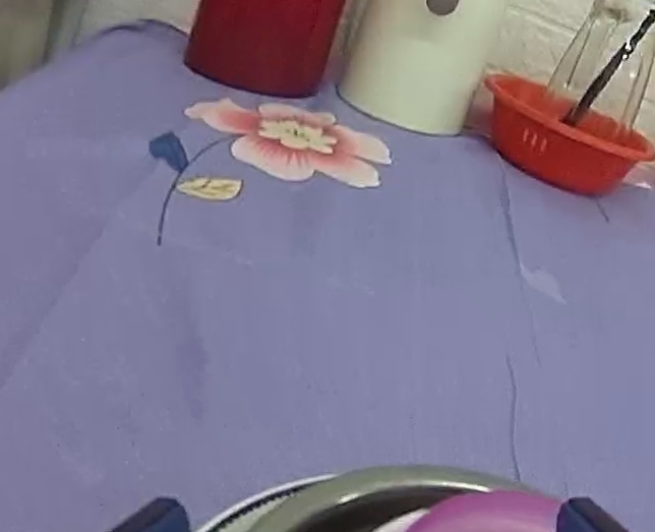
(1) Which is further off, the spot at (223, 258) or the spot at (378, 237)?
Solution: spot at (378, 237)
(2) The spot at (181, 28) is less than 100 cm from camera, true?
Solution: yes
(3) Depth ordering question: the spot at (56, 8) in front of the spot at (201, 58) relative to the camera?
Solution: no
